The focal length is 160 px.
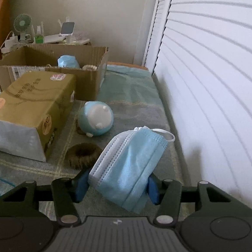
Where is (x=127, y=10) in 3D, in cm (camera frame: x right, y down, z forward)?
(1.8, -66.4, 76.1)

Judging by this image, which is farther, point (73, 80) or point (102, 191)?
point (73, 80)

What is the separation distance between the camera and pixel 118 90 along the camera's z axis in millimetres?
324

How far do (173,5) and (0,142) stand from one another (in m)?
0.48

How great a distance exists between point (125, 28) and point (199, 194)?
977mm

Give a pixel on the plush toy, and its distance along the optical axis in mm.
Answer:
[96, 121], 196 mm

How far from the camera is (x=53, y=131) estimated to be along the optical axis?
19.2 centimetres

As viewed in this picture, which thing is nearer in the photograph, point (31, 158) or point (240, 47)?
point (240, 47)

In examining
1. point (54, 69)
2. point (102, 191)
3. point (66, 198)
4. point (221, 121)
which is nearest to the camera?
point (66, 198)

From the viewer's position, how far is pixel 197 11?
8.37 inches

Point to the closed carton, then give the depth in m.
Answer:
[36,107], 0.162 m

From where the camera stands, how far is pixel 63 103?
21.3 cm

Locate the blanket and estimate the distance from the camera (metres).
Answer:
(136, 94), 0.321 metres

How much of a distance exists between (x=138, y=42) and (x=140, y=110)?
76.5cm

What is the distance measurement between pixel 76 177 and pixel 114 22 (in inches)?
37.57

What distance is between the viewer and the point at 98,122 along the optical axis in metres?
0.20

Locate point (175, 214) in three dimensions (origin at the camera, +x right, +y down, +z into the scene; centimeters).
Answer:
(2.1, 3.6, 5.7)

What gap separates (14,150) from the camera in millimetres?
164

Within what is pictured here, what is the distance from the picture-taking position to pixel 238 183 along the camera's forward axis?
0.12 meters

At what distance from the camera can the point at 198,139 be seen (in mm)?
204
